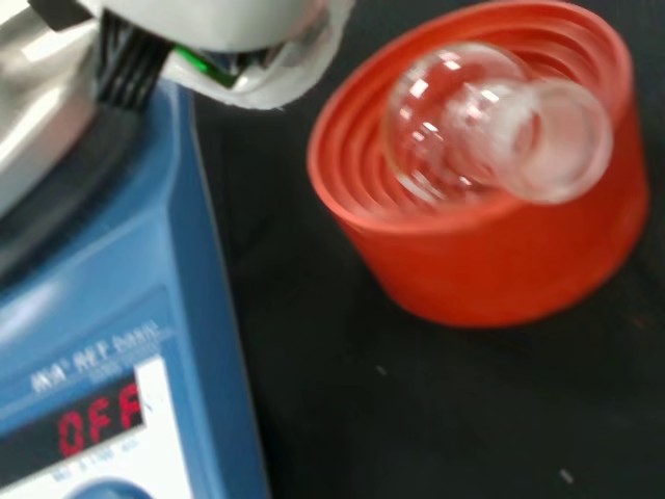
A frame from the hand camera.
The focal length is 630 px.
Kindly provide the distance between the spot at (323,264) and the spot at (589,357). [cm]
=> 10.1 centimeters
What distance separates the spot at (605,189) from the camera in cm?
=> 16.4 centimeters
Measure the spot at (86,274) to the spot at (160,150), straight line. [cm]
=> 5.8 centimeters
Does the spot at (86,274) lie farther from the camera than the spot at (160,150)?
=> Nope
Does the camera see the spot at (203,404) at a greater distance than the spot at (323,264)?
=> Nope
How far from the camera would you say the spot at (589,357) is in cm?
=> 17.3 centimeters
